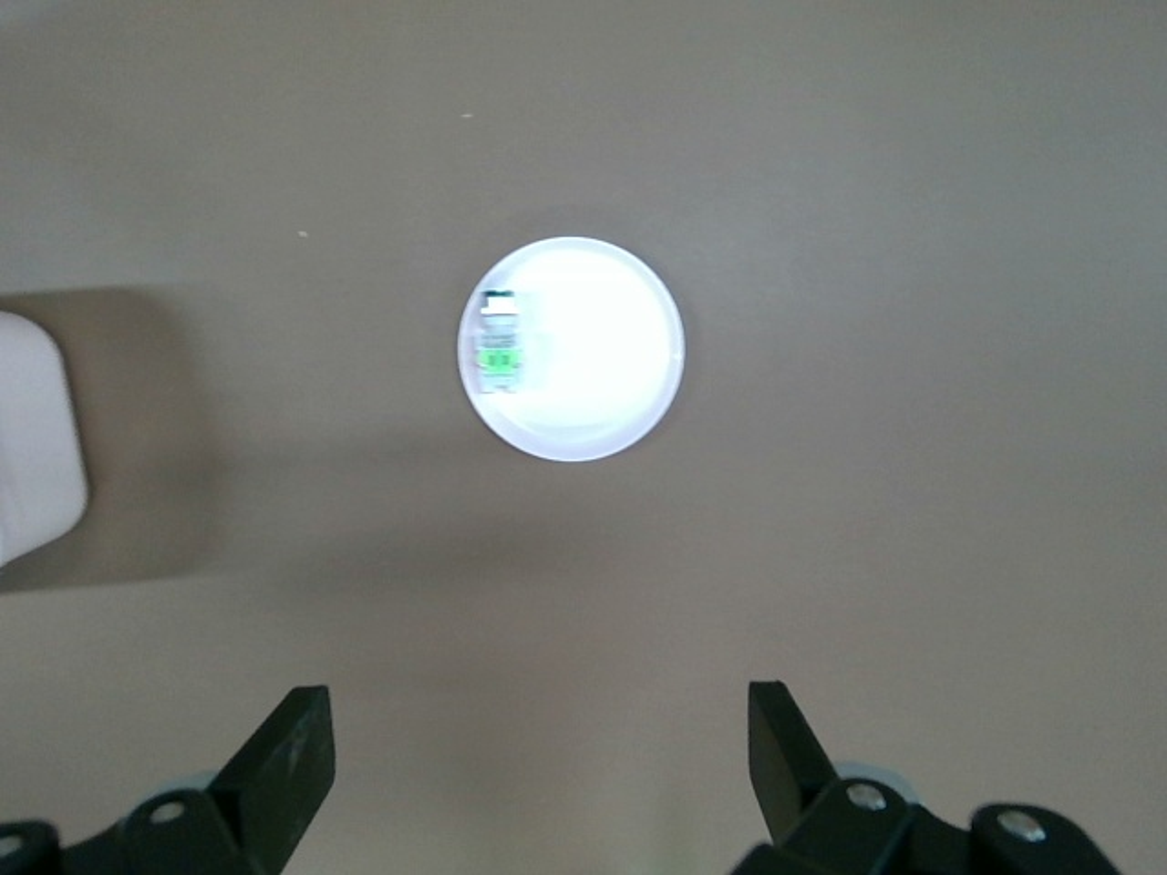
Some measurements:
Would you mind estimating how wide the white plate at [602, 336] is?
~18.6 cm.
distance from camera to the white plate at [602, 336]?
~59.5 cm.
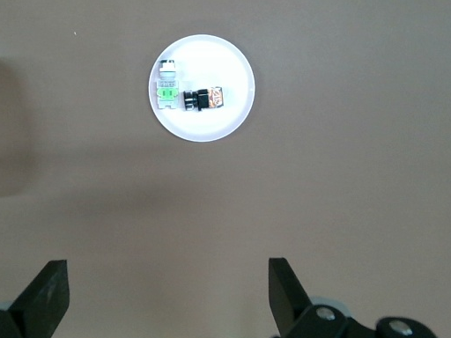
distance from camera to the white plate?
~59.8 cm.
